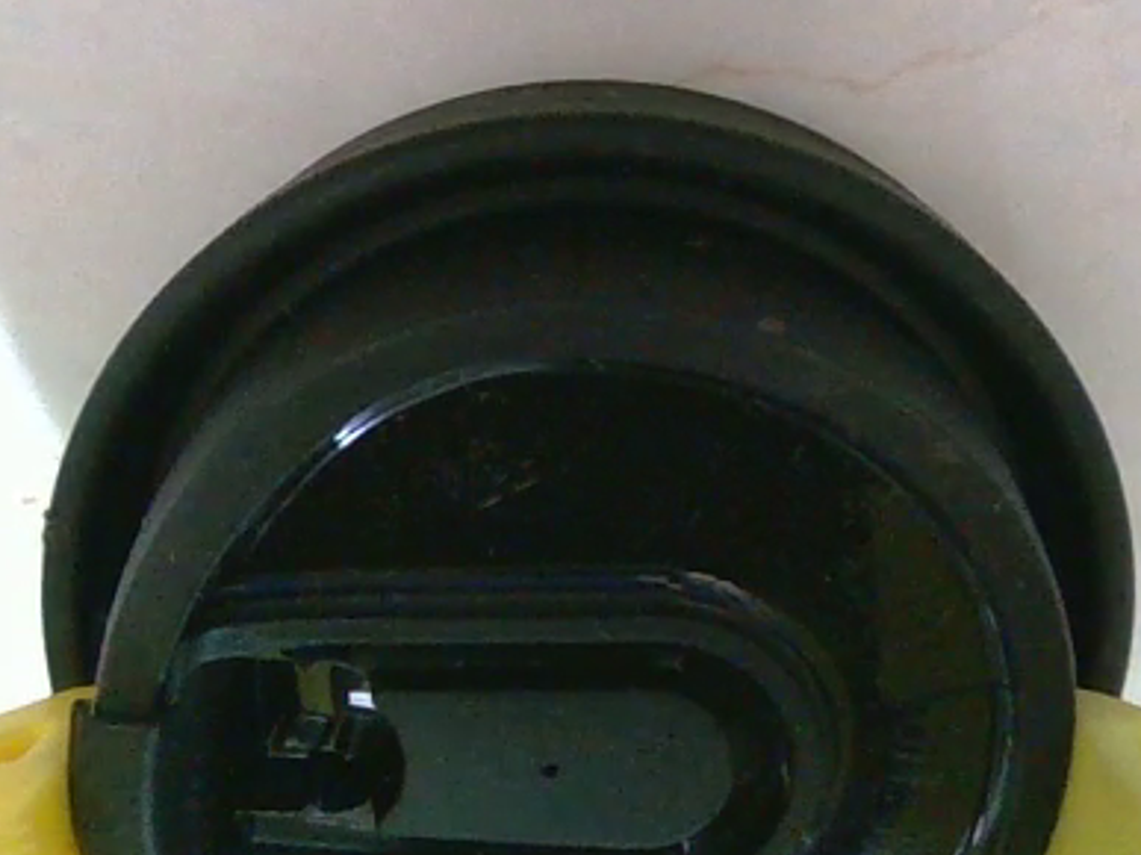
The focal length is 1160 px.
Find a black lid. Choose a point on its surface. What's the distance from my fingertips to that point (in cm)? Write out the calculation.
Where the fingertips would meet: at (589, 759), depth ≈ 9.4 cm
Black lid: at (588, 529), depth ≈ 7.9 cm
Ahead = object depth - fingertip depth = 7.9 - 9.4 = -1.5 cm
Right of the fingertips ≈ 0.0 cm
Down from the fingertips ≈ -2.1 cm
Straight-line distance = sqrt(ahead^2 + right^2 + down^2) = sqrt((-1.5)^2 + 0.0^2 + (-2.1)^2) = 2.6 cm
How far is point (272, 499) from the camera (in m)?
0.078
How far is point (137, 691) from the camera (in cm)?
8.1
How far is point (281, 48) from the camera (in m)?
0.099
